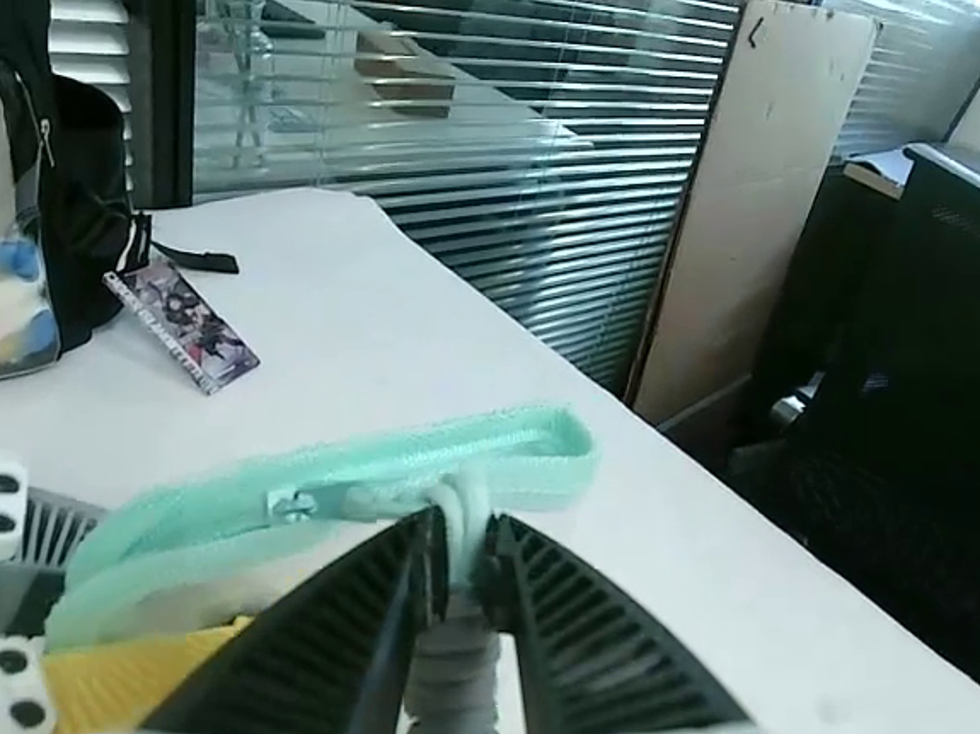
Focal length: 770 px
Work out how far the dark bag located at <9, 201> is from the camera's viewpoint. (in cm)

Somewhere near 40 cm.

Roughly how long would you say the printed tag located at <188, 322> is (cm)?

Best guess, 9 cm.

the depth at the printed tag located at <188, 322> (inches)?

About 19 in from the camera.

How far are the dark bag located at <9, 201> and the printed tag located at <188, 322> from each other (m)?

Best guess: 0.12 m.

